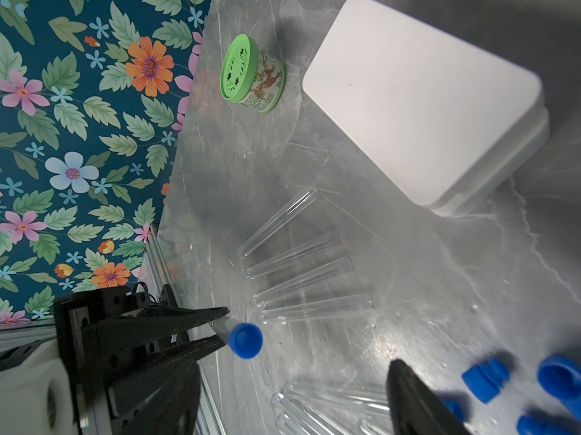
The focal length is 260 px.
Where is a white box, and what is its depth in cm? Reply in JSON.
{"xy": [442, 112], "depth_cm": 12.8}
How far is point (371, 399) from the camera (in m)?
0.198
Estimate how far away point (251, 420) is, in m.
0.305
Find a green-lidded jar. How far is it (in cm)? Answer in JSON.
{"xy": [254, 73], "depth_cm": 28.3}
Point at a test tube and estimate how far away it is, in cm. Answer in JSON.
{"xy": [308, 194], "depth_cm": 26.6}
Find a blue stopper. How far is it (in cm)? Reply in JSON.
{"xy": [486, 376], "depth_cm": 14.3}
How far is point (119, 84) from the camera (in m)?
0.543
